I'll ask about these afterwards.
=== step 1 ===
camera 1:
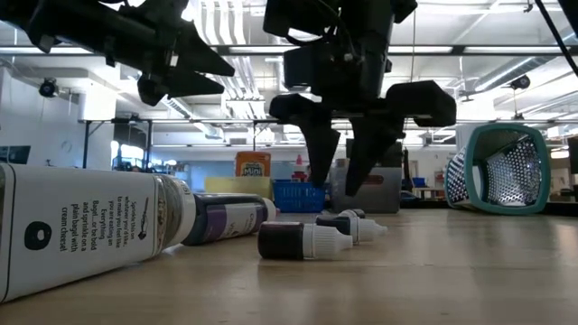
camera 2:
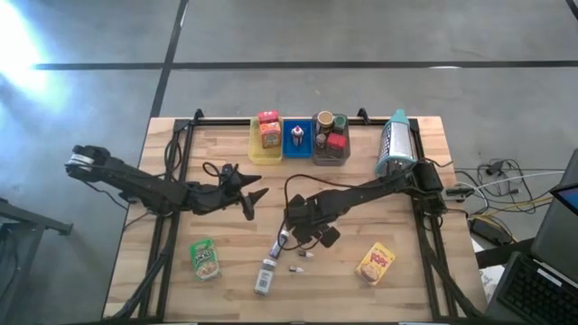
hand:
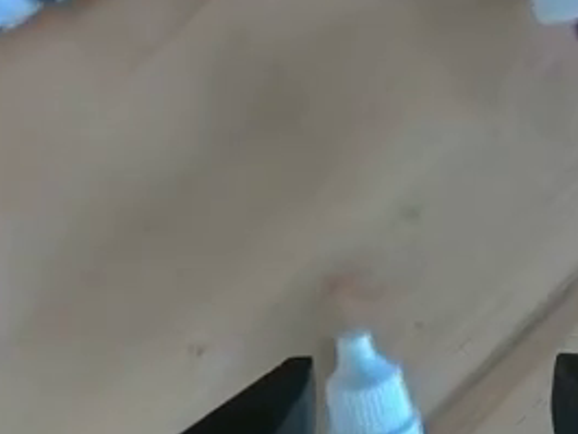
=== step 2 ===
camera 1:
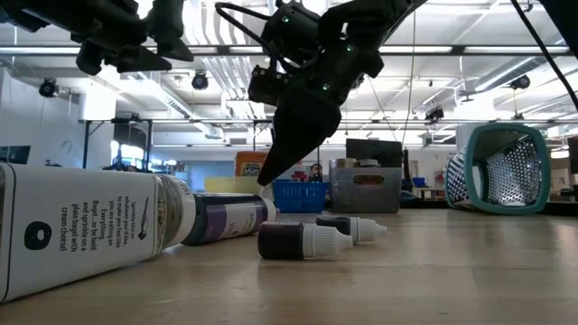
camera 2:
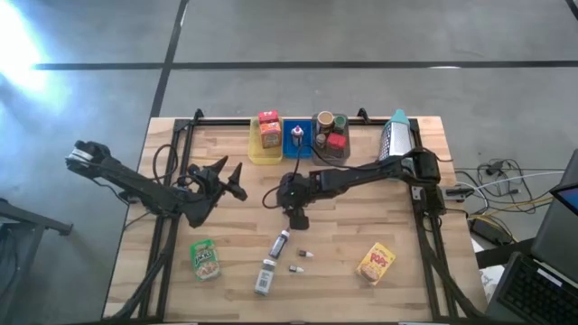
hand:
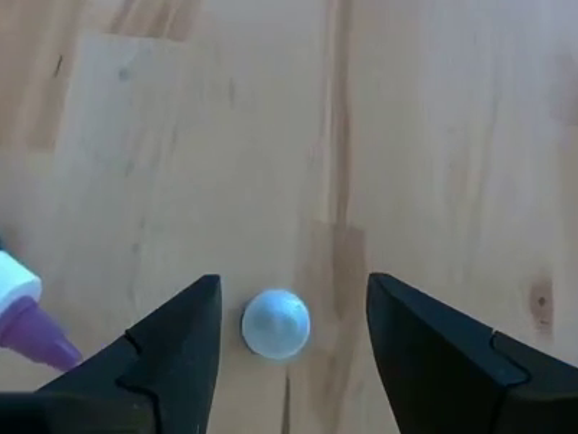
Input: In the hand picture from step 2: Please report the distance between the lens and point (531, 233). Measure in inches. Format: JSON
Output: {"result_in": 6.6}
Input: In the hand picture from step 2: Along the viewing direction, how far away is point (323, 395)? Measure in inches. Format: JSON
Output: {"result_in": 5.9}
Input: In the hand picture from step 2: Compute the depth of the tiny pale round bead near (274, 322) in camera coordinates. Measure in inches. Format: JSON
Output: {"result_in": 5.7}
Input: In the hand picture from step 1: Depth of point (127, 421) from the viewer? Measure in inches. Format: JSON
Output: {"result_in": 5.6}
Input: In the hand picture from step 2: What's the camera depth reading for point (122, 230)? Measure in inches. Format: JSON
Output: {"result_in": 6.1}
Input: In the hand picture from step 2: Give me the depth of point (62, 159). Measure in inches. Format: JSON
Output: {"result_in": 6.3}
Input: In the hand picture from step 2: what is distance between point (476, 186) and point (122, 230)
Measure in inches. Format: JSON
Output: {"result_in": 4.9}
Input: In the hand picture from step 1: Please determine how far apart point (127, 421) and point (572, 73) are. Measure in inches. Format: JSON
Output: {"result_in": 4.4}
